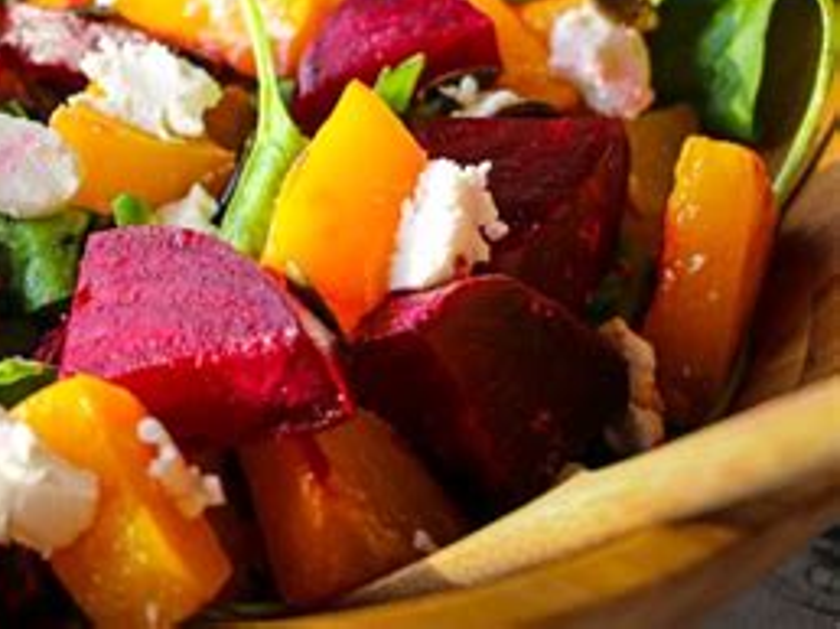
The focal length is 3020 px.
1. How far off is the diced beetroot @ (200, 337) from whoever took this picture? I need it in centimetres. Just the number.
42.8
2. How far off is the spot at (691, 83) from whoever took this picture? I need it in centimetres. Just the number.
52.8
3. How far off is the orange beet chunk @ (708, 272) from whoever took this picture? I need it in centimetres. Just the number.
47.6
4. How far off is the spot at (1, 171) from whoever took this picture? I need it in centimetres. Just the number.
47.1
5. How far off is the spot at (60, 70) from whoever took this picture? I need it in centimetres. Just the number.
51.5
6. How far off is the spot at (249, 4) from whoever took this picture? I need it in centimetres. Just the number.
51.8
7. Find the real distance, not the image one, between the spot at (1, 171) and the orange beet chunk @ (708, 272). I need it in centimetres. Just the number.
11.2
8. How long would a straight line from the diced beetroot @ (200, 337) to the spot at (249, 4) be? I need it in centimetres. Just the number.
10.4
